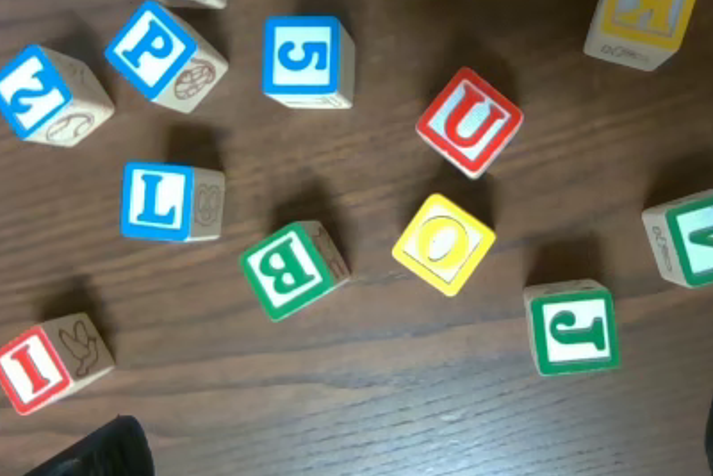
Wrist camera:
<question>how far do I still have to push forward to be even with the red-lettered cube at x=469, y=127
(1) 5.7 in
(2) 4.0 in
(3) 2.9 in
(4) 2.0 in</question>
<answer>(1)</answer>
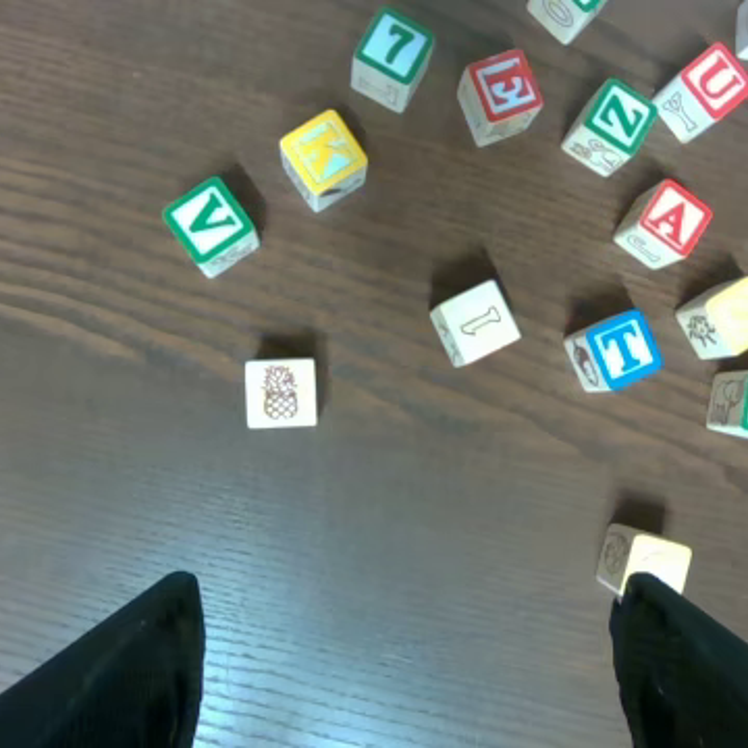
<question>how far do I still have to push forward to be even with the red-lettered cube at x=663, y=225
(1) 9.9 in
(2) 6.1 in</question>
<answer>(1)</answer>
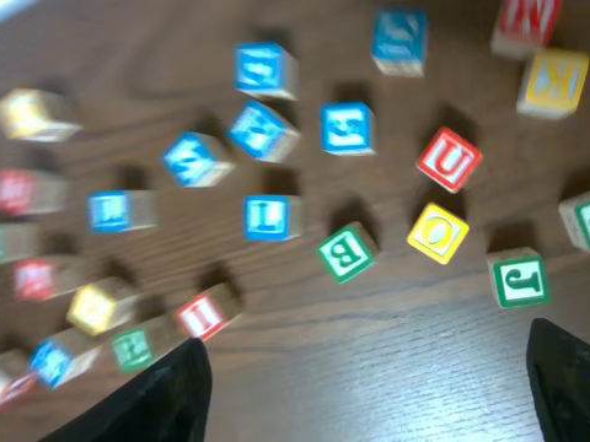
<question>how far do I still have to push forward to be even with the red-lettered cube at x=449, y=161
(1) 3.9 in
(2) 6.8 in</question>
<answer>(2)</answer>
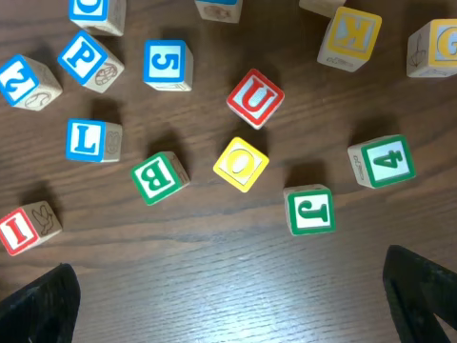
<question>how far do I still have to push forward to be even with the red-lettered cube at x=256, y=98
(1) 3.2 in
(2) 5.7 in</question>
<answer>(2)</answer>
